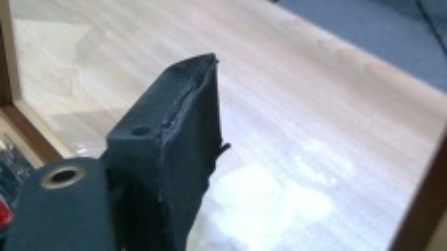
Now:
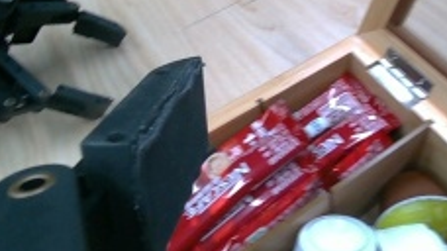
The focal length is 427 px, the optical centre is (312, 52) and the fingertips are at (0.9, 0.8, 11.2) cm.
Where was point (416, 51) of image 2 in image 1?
[25, 135]
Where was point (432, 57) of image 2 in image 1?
[38, 141]
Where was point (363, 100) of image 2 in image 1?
out of view
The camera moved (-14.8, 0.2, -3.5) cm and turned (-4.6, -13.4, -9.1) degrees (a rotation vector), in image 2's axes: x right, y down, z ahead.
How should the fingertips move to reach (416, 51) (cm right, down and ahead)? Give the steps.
Match in image 1: (25, 135)
Lens distortion: small
Without the rotation = (25, 135) rotated by (4.6, 13.4, 9.1) degrees = (148, 59)
Shift in x = 148 - 416 = -268 px
Pixels from centre = 148 - 312 = -164 px
Depth = (focal length * move right - pixels from centre * move ahead) / shift = (427 * (-14.8) - (-164) * (-3.5)) / (-268) = (-6319.6 - 574) / (-268) = -6893.6 / (-268) = 25.7 cm
Right of the camera = (x - centre x) * depth / focal length = (416 - 312) * 25.7 / 427 = 6.3 cm
Down from the camera = (y - centre y) * depth / focal length = (51 - 52) * 25.7 / 427 = -0.1 cm
From the fingertips = (right, down, depth) - fingertips = (6.3, -0.1, 25.7) - (0.9, 0.8, 11.2) = (5.4, -0.9, 14.5) cm
Between the fingers? no
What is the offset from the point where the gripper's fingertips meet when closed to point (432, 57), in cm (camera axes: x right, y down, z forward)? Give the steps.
Match in image 1: (38, 141)
Lens distortion: small
Without the rotation = (38, 141) rotated by (4.6, 13.4, 9.1) degrees = (158, 66)
Shift in x = 158 - 432 = -274 px
Pixels from centre = 158 - 312 = -154 px
Depth = (focal length * move right - pixels from centre * move ahead) / shift = (427 * (-14.8) - (-154) * (-3.5)) / (-274) = (-6319.6 - 539) / (-274) = -6858.6 / (-274) = 25.0 cm
Right of the camera = (x - centre x) * depth / focal length = (432 - 312) * 25.0 / 427 = 7.0 cm
Down from the camera = (y - centre y) * depth / focal length = (57 - 52) * 25.0 / 427 = 0.3 cm
From the fingertips = (right, down, depth) - fingertips = (7.0, 0.3, 25.0) - (0.9, 0.8, 11.2) = (6.1, -0.5, 13.8) cm
Between the fingers? no
